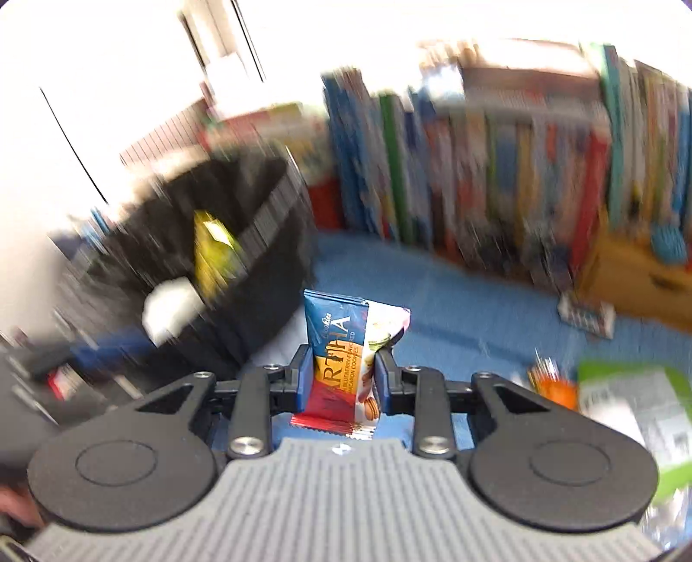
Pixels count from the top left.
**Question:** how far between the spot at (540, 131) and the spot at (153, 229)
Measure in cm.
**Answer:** 47.5 cm

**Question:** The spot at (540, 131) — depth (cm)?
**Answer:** 28.1 cm

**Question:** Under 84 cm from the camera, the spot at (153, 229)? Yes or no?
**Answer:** yes

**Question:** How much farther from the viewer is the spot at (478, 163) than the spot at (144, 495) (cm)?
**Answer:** 31.7 cm

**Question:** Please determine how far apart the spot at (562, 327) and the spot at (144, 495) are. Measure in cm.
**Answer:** 43.4 cm

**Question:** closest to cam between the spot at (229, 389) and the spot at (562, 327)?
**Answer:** the spot at (229, 389)

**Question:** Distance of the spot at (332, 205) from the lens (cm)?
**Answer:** 47.5 cm

